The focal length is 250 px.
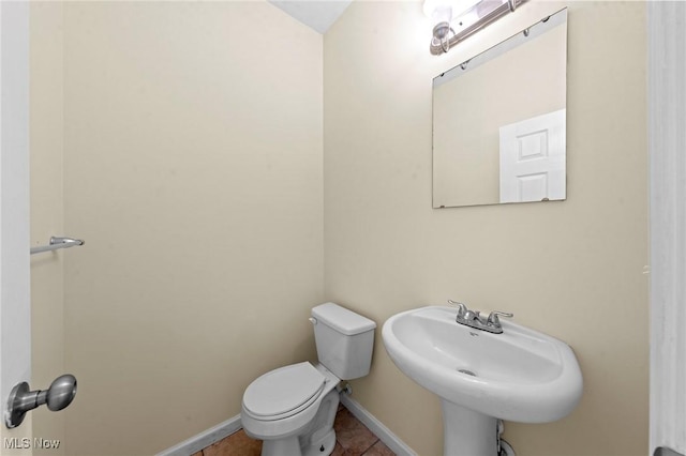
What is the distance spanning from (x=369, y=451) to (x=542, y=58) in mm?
1794

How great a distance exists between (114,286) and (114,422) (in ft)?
1.92

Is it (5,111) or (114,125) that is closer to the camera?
(5,111)

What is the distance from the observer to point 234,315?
4.47 feet

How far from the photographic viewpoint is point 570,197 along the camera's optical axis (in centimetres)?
75

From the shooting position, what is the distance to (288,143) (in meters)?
1.55

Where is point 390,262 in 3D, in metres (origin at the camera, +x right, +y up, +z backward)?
(0.24, -0.18, -1.28)

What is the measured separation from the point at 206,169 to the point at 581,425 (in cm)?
173

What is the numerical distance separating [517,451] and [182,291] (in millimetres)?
1495

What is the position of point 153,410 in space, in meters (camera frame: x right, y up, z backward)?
(-0.87, -0.84, -1.17)

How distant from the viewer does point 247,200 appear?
1.40 metres

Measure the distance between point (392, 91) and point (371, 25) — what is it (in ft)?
1.39

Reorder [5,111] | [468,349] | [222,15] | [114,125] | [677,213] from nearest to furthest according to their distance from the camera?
1. [677,213]
2. [5,111]
3. [468,349]
4. [114,125]
5. [222,15]

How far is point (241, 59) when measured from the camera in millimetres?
1384

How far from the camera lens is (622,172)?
0.67 meters

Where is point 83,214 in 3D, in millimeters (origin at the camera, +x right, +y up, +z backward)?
(-1035, 53, -1005)

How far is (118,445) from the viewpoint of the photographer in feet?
3.58

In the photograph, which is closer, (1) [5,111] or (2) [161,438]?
(1) [5,111]

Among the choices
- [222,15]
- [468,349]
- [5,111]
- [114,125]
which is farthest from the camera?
[222,15]

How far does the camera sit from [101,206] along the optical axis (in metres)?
1.04

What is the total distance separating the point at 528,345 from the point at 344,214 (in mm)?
1046

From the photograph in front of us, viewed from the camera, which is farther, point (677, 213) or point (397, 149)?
point (397, 149)

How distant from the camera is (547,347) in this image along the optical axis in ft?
2.49
